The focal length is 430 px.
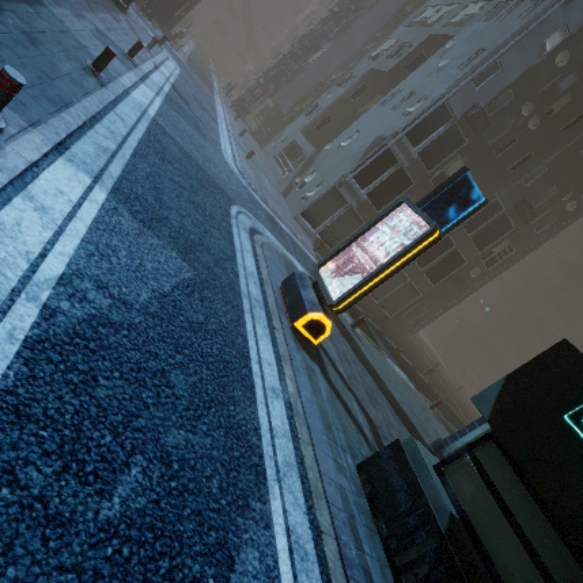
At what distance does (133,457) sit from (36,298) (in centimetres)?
150

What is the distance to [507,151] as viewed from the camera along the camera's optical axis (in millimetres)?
22733

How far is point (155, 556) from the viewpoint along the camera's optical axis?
2914 mm

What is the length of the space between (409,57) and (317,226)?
40.3ft

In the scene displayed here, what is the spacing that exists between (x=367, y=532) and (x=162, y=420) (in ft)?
11.2

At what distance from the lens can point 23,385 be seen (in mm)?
2892

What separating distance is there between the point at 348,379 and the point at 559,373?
15.3 ft

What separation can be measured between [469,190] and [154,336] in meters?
10.5

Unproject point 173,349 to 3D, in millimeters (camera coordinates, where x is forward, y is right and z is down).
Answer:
(4693, -1286, 626)

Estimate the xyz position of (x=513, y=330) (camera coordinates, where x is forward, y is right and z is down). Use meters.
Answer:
(49.55, 24.82, 4.36)

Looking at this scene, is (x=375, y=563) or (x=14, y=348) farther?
(x=375, y=563)

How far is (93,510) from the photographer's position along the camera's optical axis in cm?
275

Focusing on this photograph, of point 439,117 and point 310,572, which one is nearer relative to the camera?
point 310,572

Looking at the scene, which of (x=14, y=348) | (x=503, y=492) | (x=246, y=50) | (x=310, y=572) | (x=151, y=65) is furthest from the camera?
(x=246, y=50)

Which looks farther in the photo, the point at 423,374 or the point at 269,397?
the point at 423,374

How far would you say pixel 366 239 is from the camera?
968 centimetres

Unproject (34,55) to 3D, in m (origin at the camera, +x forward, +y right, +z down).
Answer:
(6.85, -4.16, -3.83)

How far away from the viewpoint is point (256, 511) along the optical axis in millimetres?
4108

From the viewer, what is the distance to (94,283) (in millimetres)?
4274

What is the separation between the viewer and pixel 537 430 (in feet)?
18.0

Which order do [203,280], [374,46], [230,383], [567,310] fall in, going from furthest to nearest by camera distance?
1. [567,310]
2. [374,46]
3. [203,280]
4. [230,383]

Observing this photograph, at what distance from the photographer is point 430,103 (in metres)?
19.2

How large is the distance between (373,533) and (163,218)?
547 centimetres
